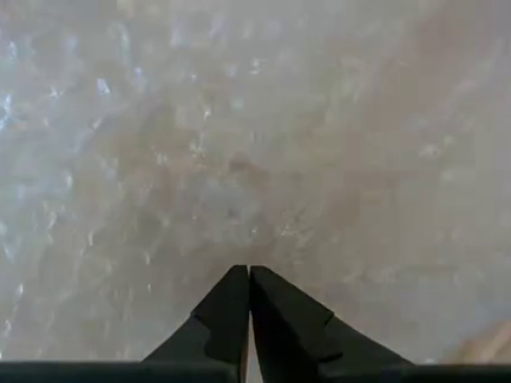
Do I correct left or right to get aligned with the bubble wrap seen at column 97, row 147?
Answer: left
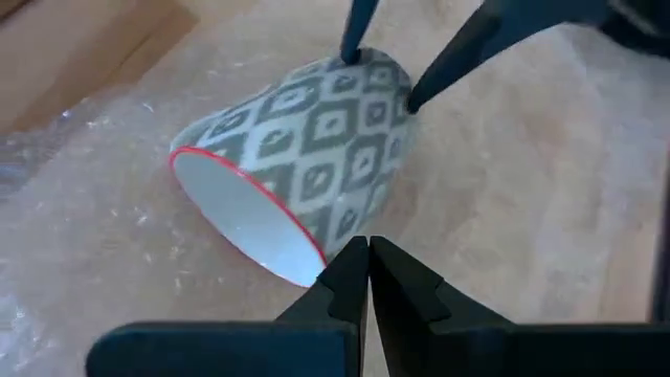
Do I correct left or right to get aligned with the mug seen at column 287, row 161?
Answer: left
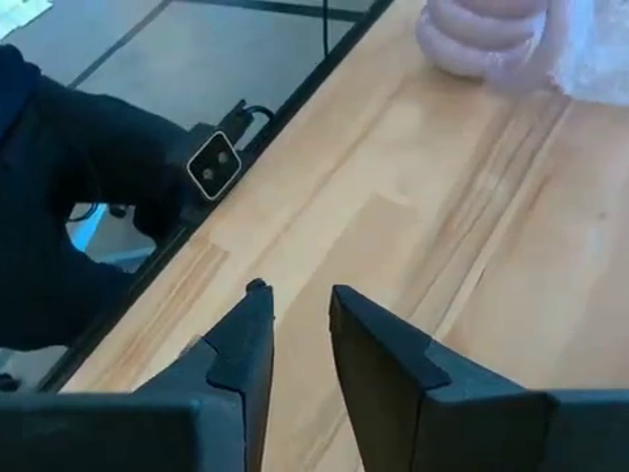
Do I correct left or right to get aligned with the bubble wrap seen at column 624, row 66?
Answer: right
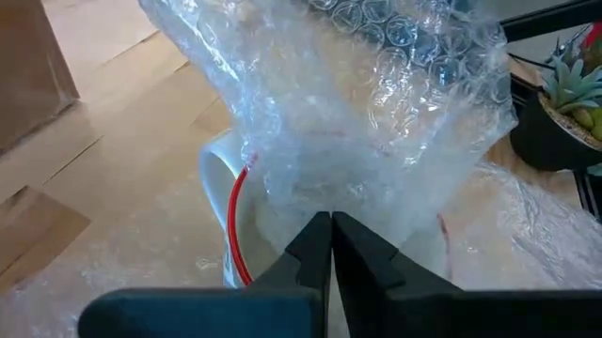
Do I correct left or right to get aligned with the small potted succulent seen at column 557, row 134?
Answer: right
